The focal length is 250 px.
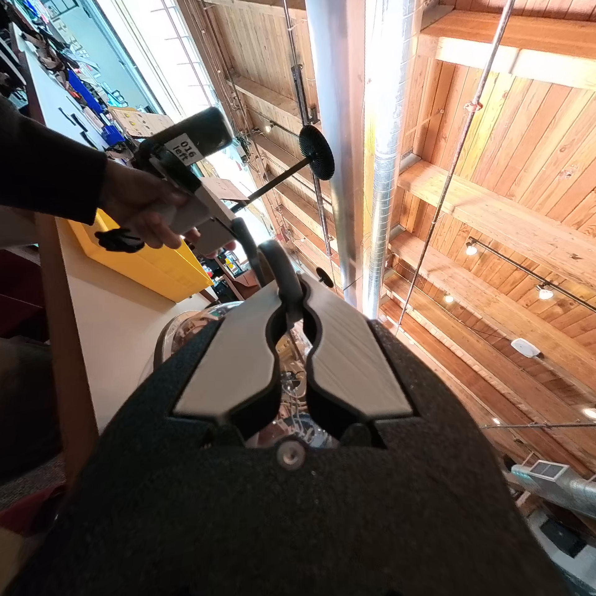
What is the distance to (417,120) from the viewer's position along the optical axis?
2.77 m

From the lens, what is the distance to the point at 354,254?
447.9 centimetres

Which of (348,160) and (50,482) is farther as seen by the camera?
(348,160)

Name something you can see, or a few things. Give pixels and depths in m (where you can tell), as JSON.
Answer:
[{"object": "yellow bin", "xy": [138, 258]}, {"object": "ball", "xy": [189, 326], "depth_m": 0.317}]

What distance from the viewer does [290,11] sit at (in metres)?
2.87

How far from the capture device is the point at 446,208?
8.980ft

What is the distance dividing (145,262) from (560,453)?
6.62m

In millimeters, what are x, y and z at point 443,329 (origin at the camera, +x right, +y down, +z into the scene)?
(2607, 559, 4482)

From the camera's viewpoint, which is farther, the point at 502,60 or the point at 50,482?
the point at 502,60

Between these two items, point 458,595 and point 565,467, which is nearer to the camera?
point 458,595

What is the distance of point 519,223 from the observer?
2407 millimetres

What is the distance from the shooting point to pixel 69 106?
3.927ft

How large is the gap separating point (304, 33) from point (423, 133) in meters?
2.02

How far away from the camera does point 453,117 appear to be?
2470mm

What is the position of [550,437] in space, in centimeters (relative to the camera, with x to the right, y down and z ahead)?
(432.4, 238.7, 428.7)

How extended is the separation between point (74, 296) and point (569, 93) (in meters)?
2.99

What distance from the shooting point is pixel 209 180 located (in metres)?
1.54

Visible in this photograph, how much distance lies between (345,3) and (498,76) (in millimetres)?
1331
